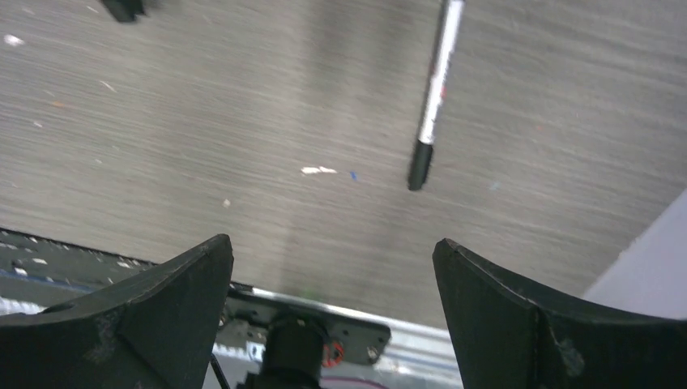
- What's the camera's distance to the slim black-and-white marker pen seen at <433, 97>? Answer in cm.
- 24.5 centimeters
- How far back from the lens is the point at <681, 151>? Answer in cm.
- 25.8 centimeters
- The point at <577, 22> — depth? Answer in cm.
- 21.6 centimeters
- What's the range from the camera to the point at <415, 40>? Answer in cm.
- 22.8 centimeters
- Using depth, how far is the slim black-and-white marker pen seen at <433, 97> from the point at <53, 284>? Answer in cm.
- 43.4 centimeters
- For this image, determine the depth of the point at <286, 111>. Answer in cm.
- 26.0 centimeters
- What is the distance between the camera and the point at <27, 209>? Answer in cm.
- 32.7 centimeters
